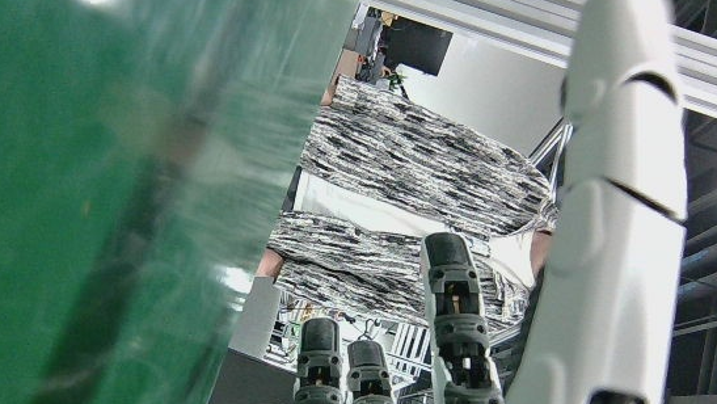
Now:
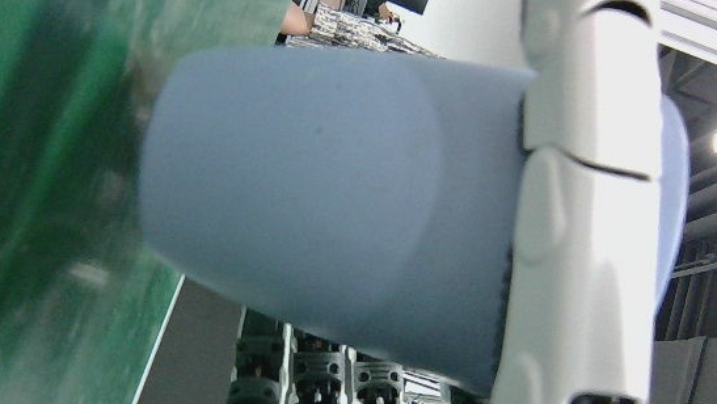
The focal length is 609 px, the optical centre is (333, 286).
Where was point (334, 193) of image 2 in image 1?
moved
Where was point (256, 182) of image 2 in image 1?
moved
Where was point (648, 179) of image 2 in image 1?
moved
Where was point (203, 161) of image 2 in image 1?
moved
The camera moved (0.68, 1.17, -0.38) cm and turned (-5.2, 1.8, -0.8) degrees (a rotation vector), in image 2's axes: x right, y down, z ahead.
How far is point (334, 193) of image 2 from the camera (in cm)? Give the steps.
Match in image 1: it moved, so can't triangulate
Depth by eye ≈ 11.7 cm
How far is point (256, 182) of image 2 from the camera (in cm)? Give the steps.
Match in image 1: it moved, so can't triangulate
Depth by eye ≈ 12.1 cm
